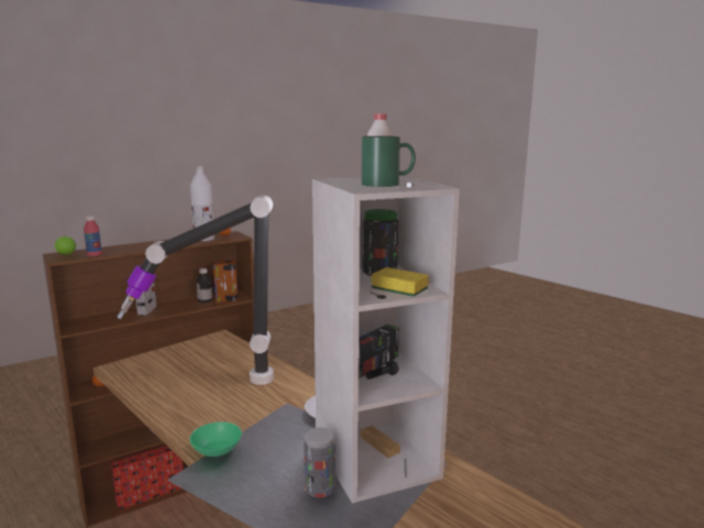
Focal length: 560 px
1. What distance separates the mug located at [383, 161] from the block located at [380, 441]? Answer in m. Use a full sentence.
From the mug located at [383, 161] to the block located at [380, 441] it is 0.73 m.
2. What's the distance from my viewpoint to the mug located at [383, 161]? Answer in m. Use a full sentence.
Along the camera's viewing axis, the mug located at [383, 161] is 1.17 m out.
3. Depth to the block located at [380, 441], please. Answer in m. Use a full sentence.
The picture puts the block located at [380, 441] at a depth of 1.44 m.
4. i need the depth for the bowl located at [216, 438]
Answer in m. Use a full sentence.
Relative to the camera, the bowl located at [216, 438] sits at a depth of 1.50 m.
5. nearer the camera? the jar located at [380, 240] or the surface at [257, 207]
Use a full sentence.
Of the jar located at [380, 240] and the surface at [257, 207], nearest the camera position is the jar located at [380, 240].
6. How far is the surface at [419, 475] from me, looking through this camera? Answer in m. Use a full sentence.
The picture puts the surface at [419, 475] at a depth of 1.35 m.
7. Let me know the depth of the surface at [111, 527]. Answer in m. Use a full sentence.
The scene depth at the surface at [111, 527] is 2.35 m.
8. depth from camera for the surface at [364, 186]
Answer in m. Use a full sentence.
From the viewpoint of this photo, the surface at [364, 186] is 1.19 m away.
